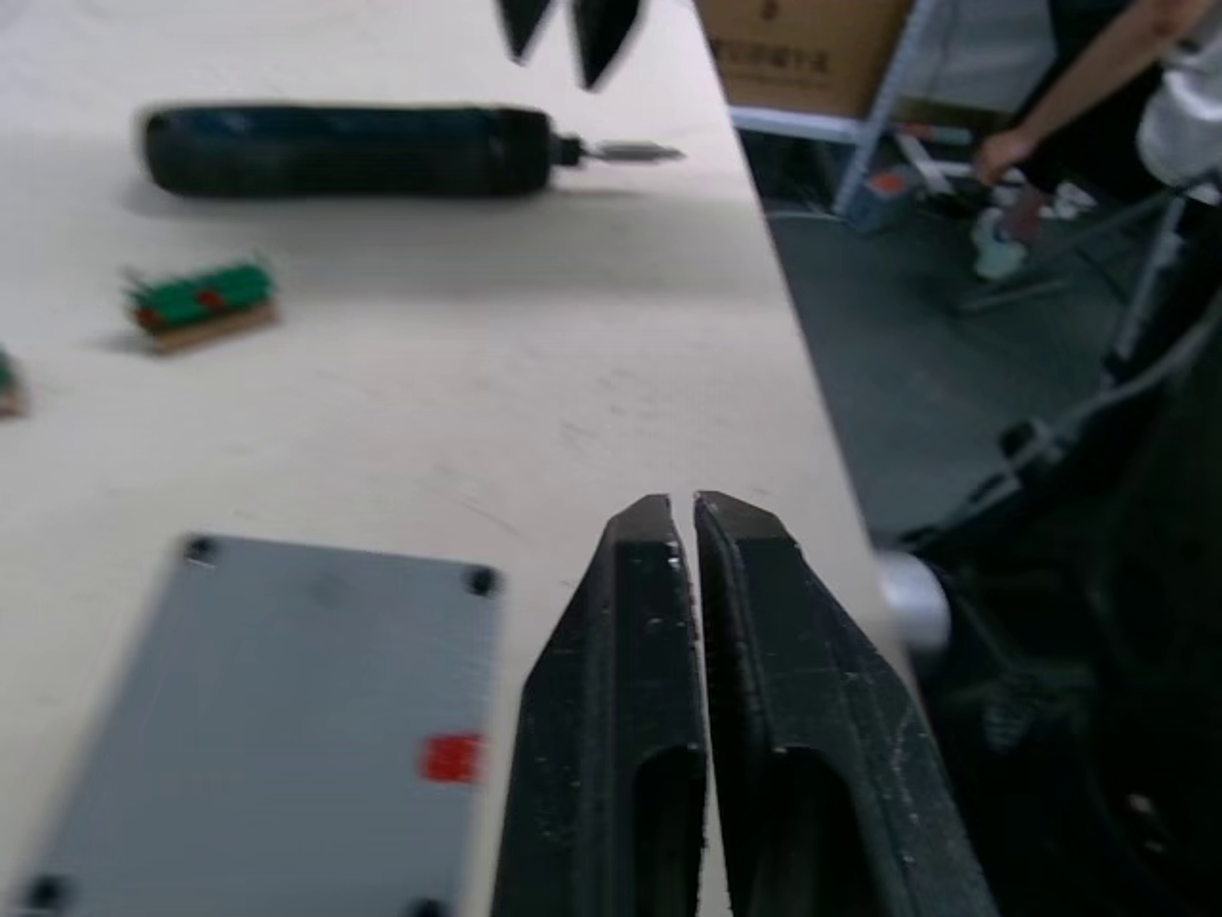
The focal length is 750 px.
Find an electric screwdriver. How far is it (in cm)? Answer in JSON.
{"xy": [205, 151], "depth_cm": 29.5}
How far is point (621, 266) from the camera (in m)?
0.33
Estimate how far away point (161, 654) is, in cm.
15.2
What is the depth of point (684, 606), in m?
0.07
